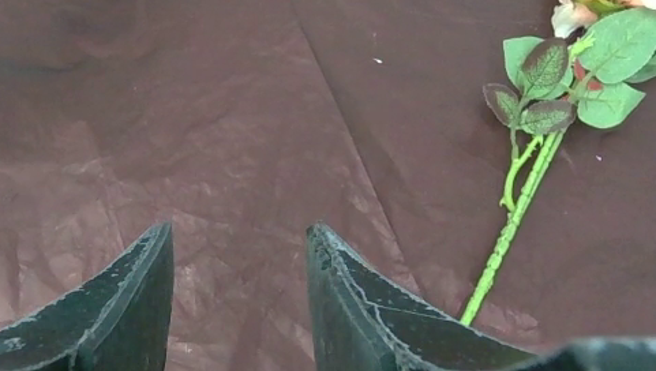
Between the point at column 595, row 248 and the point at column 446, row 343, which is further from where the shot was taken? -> point at column 595, row 248
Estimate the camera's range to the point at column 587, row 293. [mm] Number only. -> 322
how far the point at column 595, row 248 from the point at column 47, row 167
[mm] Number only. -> 302
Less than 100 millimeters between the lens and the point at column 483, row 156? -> No.
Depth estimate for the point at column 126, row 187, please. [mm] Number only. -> 318
